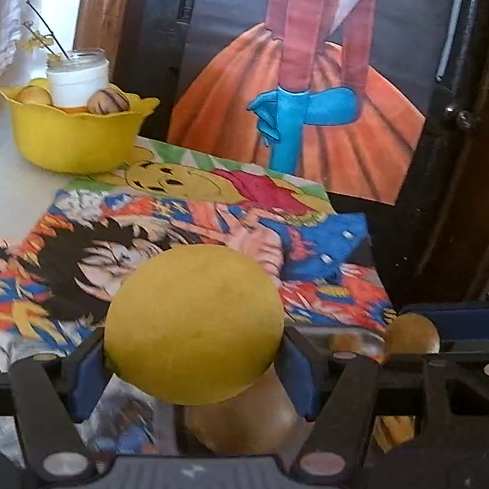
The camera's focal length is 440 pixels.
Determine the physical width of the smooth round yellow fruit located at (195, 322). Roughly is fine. Roughly 5 cm
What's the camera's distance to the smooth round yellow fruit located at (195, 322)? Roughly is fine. Roughly 12 cm
